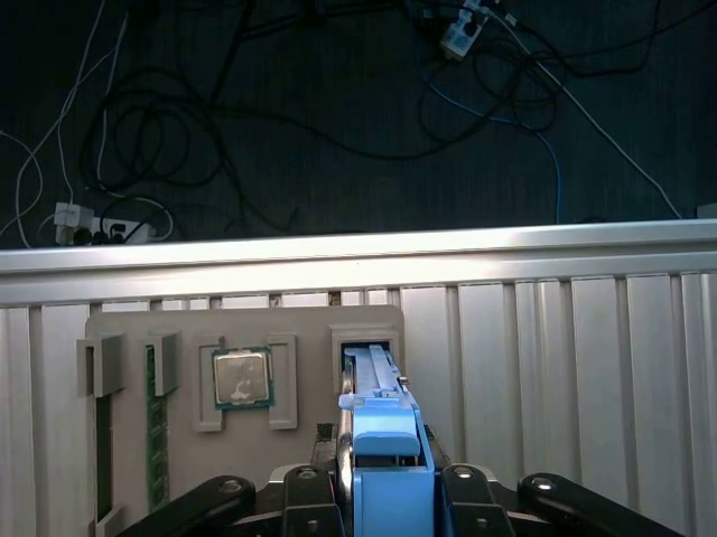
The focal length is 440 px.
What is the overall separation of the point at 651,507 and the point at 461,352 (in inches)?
6.72

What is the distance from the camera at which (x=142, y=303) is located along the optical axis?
0.964ft

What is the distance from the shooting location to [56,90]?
1.157 metres

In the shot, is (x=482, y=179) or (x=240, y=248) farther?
(x=482, y=179)

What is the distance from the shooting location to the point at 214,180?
45.41 inches

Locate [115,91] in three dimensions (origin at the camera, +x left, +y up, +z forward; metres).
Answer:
(0.639, 0.483, 1.156)

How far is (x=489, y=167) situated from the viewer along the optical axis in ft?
3.904

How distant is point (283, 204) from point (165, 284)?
886 millimetres

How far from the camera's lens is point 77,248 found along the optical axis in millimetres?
296

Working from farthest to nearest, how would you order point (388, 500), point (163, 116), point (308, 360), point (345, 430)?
1. point (163, 116)
2. point (308, 360)
3. point (345, 430)
4. point (388, 500)

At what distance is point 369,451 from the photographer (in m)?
0.113

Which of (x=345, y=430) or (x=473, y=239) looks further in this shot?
(x=473, y=239)

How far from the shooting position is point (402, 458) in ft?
0.384

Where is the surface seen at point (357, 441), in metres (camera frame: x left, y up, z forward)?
(0.000, -0.043, 0.114)

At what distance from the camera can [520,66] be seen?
1.199m

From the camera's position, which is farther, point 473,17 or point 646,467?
point 473,17

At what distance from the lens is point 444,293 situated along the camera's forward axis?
0.994 ft

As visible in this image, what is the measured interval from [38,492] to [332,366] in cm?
21.0

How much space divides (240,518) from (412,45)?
4.234ft

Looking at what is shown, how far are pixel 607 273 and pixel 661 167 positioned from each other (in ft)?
3.760

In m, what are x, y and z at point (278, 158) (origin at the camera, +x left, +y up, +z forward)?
(0.210, 0.304, 1.162)

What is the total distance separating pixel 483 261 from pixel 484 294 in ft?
0.076

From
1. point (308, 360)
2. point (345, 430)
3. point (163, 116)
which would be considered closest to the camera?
point (345, 430)
